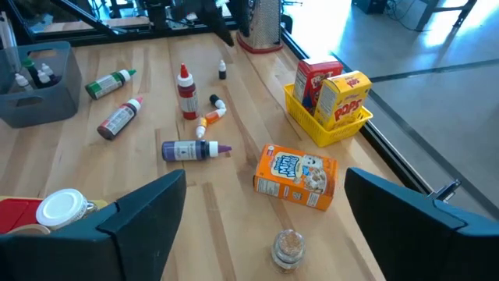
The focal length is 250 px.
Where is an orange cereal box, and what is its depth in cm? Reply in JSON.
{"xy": [297, 174], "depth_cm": 39.1}
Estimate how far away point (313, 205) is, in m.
0.396
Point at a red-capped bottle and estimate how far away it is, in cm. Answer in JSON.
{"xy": [185, 85], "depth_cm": 47.4}
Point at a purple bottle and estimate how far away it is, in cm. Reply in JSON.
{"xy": [181, 151], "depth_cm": 43.5}
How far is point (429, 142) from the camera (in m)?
1.692
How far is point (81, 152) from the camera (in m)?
0.464
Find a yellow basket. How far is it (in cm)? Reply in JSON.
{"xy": [324, 136], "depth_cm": 46.0}
